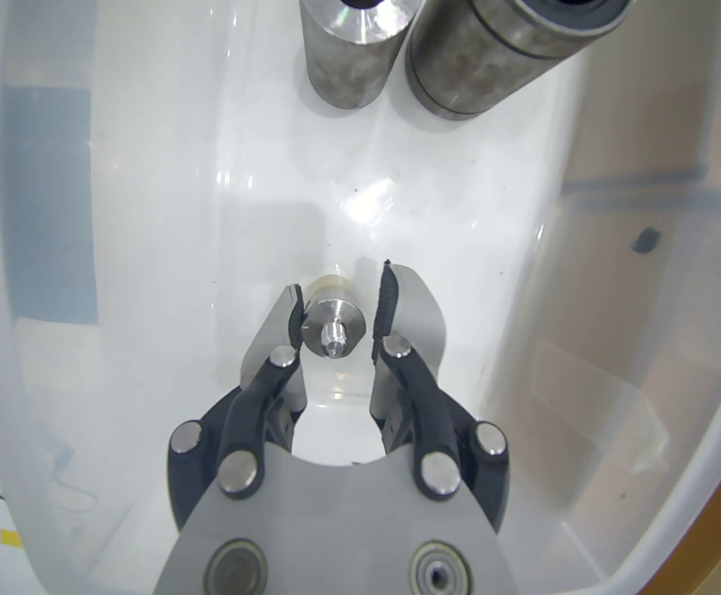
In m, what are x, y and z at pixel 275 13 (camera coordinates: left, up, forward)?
(0.033, 0.122, 0.113)

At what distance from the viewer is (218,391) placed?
0.517 ft

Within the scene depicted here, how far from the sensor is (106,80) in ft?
0.37

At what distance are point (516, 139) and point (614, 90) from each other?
0.04 metres

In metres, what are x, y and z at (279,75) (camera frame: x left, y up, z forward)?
(0.033, 0.096, 0.119)

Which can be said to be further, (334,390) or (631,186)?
(334,390)

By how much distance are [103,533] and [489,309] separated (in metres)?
0.34

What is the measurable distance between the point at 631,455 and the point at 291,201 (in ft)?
0.57

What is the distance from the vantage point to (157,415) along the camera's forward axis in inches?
6.28

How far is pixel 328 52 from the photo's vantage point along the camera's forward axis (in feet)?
0.28

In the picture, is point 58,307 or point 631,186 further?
point 58,307

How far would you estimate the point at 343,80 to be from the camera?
9.9 centimetres

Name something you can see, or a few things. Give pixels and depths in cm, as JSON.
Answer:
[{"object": "tray wall", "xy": [620, 395], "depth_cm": 9.5}]

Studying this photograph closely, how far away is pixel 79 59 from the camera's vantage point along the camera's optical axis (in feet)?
0.36

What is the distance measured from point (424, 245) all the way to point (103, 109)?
0.546 ft

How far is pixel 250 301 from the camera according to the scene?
0.474 ft

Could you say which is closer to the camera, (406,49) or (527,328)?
(406,49)

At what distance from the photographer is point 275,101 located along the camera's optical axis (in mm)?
122
